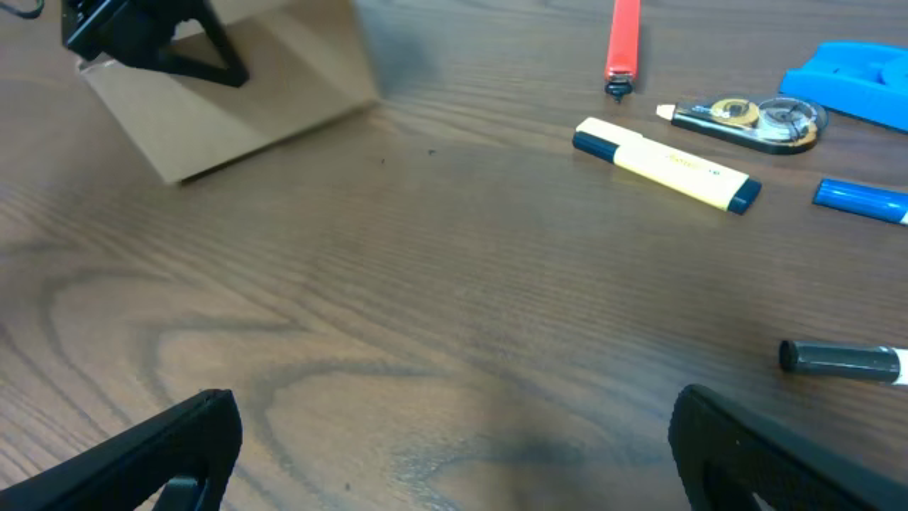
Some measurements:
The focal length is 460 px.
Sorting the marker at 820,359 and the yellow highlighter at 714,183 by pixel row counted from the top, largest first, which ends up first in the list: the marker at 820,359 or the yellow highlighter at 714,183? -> the marker
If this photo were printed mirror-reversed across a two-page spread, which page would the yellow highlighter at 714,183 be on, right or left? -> left
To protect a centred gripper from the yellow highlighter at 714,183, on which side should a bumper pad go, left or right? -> right
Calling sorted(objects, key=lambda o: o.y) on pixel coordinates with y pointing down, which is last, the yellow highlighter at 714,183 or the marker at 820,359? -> the marker
